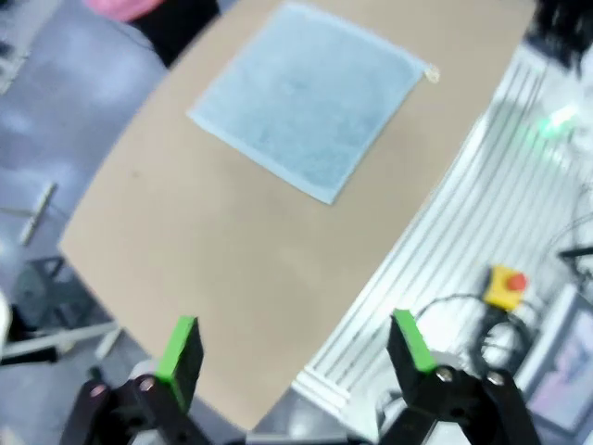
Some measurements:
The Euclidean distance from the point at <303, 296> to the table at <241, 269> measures 12 cm.
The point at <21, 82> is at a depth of 201 cm.
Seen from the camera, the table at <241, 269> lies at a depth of 58 cm.
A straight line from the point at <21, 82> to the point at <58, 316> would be 213 cm long.
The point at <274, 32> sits 64 cm from the camera.
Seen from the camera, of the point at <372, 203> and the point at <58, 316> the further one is the point at <58, 316>.
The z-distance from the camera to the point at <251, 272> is 58 cm.
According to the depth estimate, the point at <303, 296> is 56 cm from the camera.
